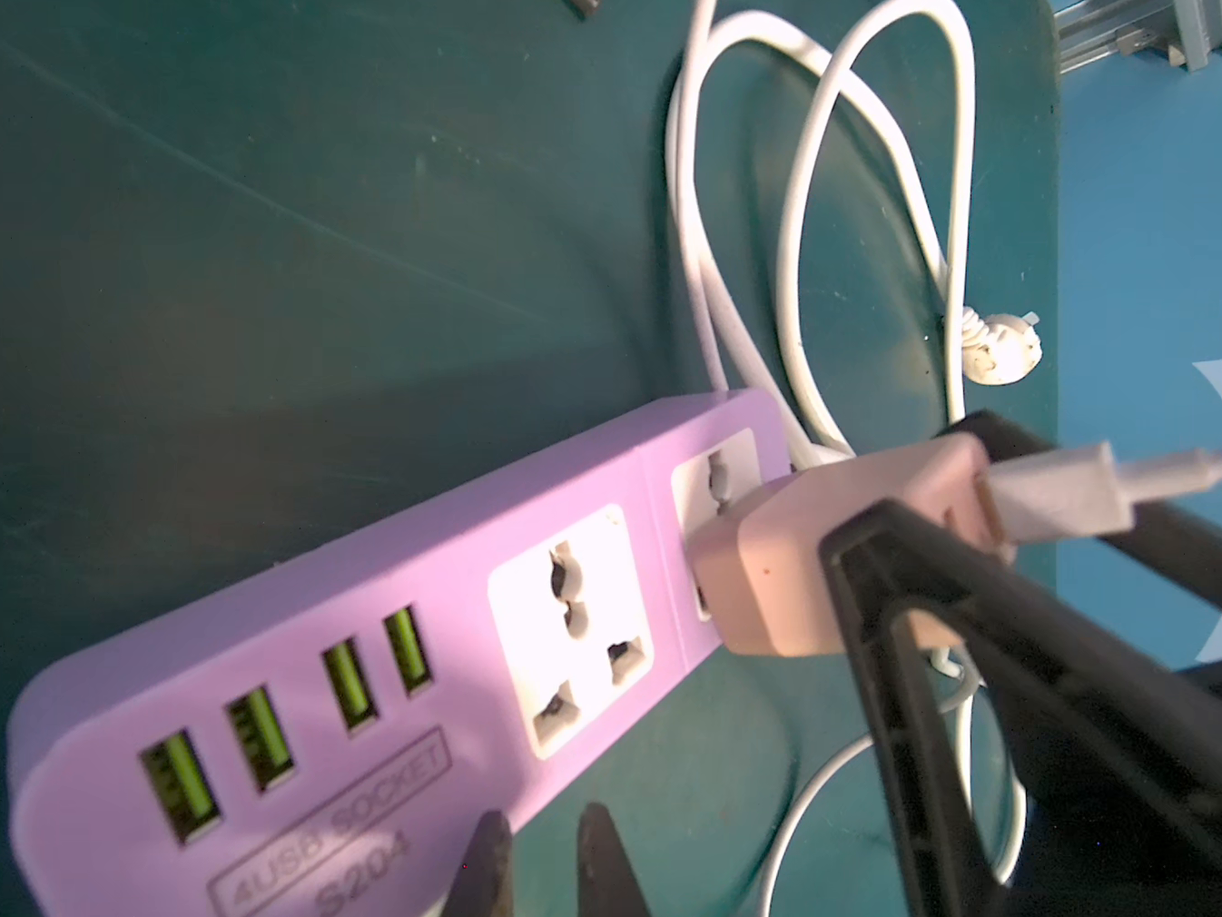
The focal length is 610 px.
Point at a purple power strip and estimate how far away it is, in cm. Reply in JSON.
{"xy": [297, 882], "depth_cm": 7.7}
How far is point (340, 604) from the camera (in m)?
0.08
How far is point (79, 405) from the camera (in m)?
0.09
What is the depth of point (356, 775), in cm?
8.2
